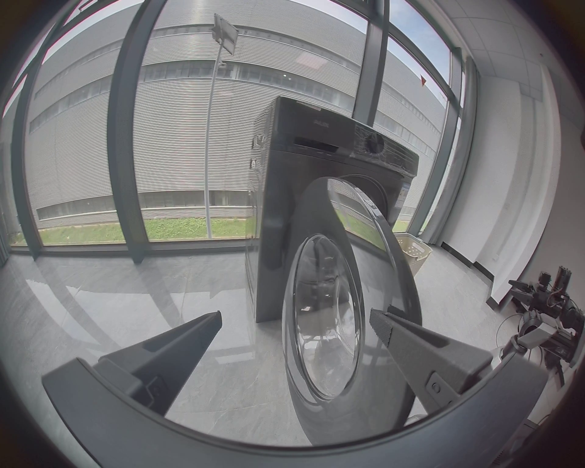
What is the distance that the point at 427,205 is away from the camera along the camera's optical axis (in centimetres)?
167.5

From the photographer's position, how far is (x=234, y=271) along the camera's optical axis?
94.2cm

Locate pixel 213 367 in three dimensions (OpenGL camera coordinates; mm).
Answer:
(-300, -518, -455)

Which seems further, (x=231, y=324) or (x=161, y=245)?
(x=161, y=245)

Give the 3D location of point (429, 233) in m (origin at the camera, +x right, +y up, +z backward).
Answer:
(1.946, -0.004, -1.793)

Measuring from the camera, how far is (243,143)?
2.755 feet

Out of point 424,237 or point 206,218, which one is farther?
point 424,237

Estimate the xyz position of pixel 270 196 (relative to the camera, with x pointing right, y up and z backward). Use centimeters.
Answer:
(-5.1, 9.0, -38.1)

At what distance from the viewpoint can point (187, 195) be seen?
88.1cm

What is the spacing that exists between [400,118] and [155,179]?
1902 mm

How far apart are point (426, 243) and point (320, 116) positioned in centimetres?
244.6

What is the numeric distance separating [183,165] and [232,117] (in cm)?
39.8

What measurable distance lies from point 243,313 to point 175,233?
29.11 inches

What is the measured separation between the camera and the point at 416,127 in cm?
110.4

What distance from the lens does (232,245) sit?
3.613 feet

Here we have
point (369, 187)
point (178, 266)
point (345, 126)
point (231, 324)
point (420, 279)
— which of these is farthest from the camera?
point (420, 279)

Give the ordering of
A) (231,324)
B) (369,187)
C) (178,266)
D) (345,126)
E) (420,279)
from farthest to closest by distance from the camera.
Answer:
(420,279)
(178,266)
(231,324)
(369,187)
(345,126)

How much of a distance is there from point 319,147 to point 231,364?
79.2 centimetres

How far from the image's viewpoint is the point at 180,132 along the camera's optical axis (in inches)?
26.76

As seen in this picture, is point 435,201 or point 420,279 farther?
point 435,201

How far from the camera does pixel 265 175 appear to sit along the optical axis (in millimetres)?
352

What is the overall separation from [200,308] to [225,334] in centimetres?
18.9

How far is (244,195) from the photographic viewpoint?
100.4 cm
